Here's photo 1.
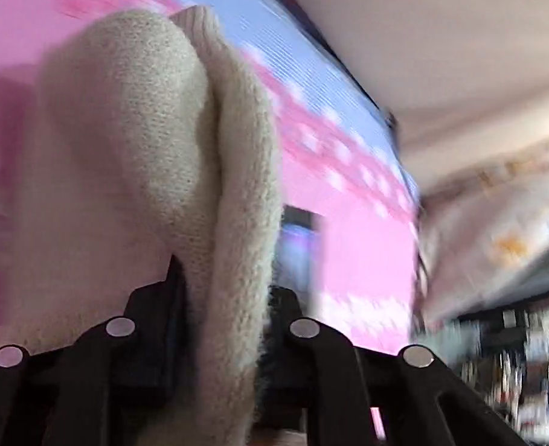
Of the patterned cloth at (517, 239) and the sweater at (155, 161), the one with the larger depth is the patterned cloth.
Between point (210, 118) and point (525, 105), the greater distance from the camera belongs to point (525, 105).
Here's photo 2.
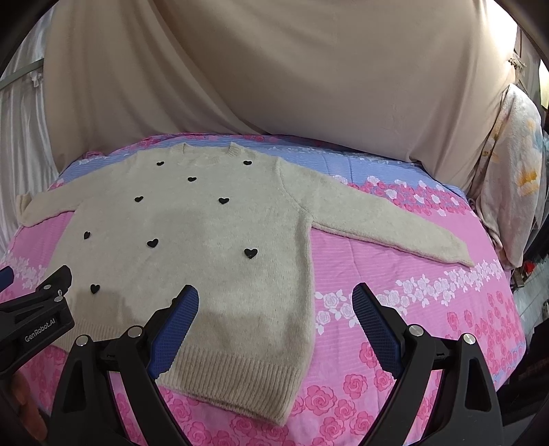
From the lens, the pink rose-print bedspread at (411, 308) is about twenty-seven centimetres away.
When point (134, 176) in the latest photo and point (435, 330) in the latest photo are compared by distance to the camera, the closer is point (435, 330) in the latest photo.
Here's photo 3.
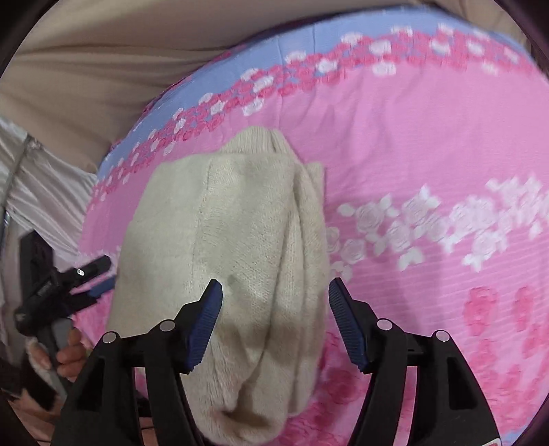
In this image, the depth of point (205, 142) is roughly thirty centimetres.
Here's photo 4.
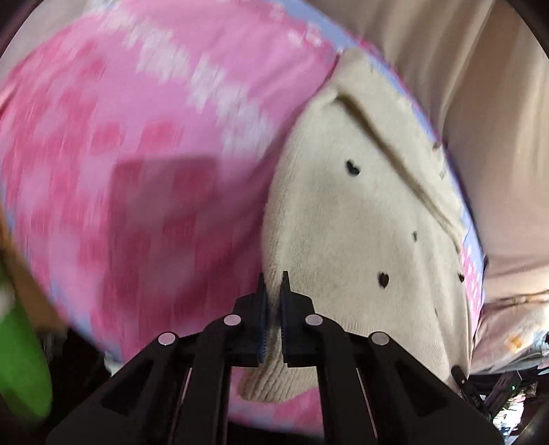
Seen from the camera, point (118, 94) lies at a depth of fourteen centimetres.
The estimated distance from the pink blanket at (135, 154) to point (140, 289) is eleven centimetres.
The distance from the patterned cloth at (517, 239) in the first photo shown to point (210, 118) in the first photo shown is eighty-seven centimetres.
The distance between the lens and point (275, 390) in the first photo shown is seven centimetres.
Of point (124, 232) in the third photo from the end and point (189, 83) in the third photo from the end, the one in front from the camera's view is point (124, 232) in the third photo from the end.
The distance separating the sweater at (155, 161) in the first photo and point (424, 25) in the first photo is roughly fifty-five centimetres.
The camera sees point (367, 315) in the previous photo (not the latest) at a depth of eight centimetres.
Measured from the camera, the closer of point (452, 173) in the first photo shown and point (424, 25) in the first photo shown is point (424, 25) in the first photo shown.
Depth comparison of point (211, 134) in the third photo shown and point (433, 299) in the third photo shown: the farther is point (211, 134) in the third photo shown.
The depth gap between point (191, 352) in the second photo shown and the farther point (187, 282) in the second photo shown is six centimetres.
